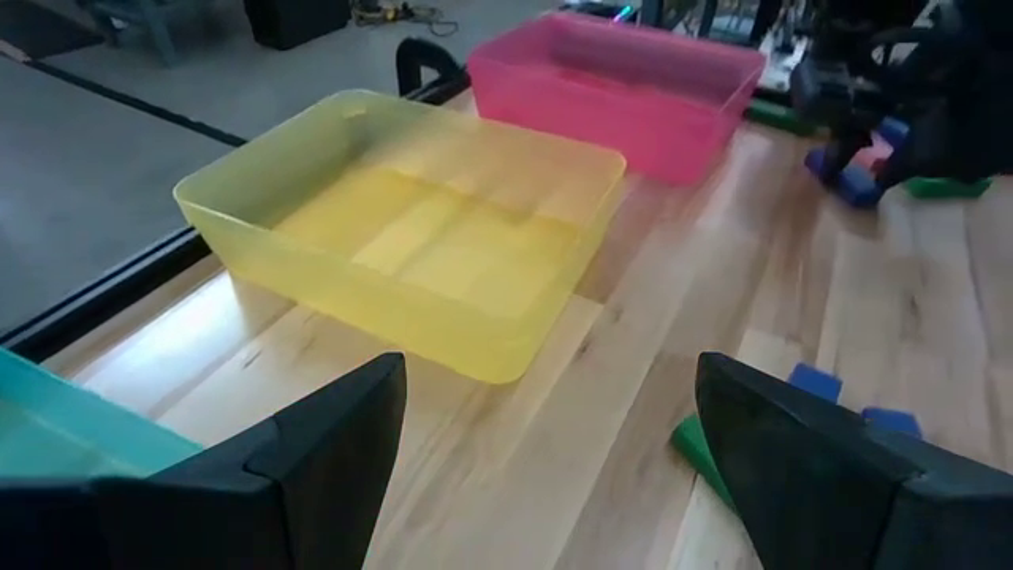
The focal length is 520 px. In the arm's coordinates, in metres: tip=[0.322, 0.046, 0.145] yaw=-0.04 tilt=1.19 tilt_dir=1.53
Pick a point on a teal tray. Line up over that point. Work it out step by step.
Teal tray: at (72, 436)
Spot straight below the gripper: below the image
Error right in the image ≈ -0.243 m
Error up in the image ≈ 0.080 m
Image right, in the arm's axes = (cos(yaw), sin(yaw)) = (cos(-0.04), sin(-0.04)) = (0.999, -0.040)
Image up, in the arm's axes = (-sin(yaw), cos(yaw)) = (0.040, 0.999)
Move = error right × image right + error up × image up = -0.243 × (0.999, -0.040) + 0.080 × (0.040, 0.999) = (-0.240, 0.090) m
Target = tip + move = (0.322, 0.046) + (-0.240, 0.090) = (0.082, 0.136) m
Distance to move = √((-0.240)² + 0.090²) = 0.256 m
Lined up before the move (within 0.02 m)? 0.256 ≥ 0.02, so no
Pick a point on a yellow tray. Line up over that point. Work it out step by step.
Yellow tray: at (409, 212)
Spot straight below the gripper: below the image
Error right in the image ≈ -0.094 m
Error up in the image ≈ 0.286 m
Image right, in the arm's axes = (cos(yaw), sin(yaw)) = (cos(-0.04), sin(-0.04)) = (0.999, -0.040)
Image up, in the arm's axes = (-sin(yaw), cos(yaw)) = (0.040, 0.999)
Move = error right × image right + error up × image up = -0.094 × (0.999, -0.040) + 0.286 × (0.040, 0.999) = (-0.082, 0.289) m
Target = tip + move = (0.322, 0.046) + (-0.082, 0.289) = (0.240, 0.335) m
Distance to move = √((-0.082)² + 0.289²) = 0.300 m
Lined up before the move (within 0.02 m)? 0.300 ≥ 0.02, so no
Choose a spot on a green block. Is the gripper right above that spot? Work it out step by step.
Green block: at (687, 436)
Spot straight below the gripper: below the image
Error right in the image ≈ 0.081 m
Error up in the image ≈ 0.078 m
Image right, in the arm's axes = (cos(yaw), sin(yaw)) = (cos(-0.04), sin(-0.04)) = (0.999, -0.040)
Image up, in the arm's axes = (-sin(yaw), cos(yaw)) = (0.040, 0.999)
Move = error right × image right + error up × image up = 0.081 × (0.999, -0.040) + 0.078 × (0.040, 0.999) = (0.084, 0.075) m
Target = tip + move = (0.322, 0.046) + (0.084, 0.075) = (0.406, 0.121) m
Distance to move = √(0.084² + 0.075²) = 0.113 m
Lined up (within 0.02 m)? 0.113 ≥ 0.02, so no
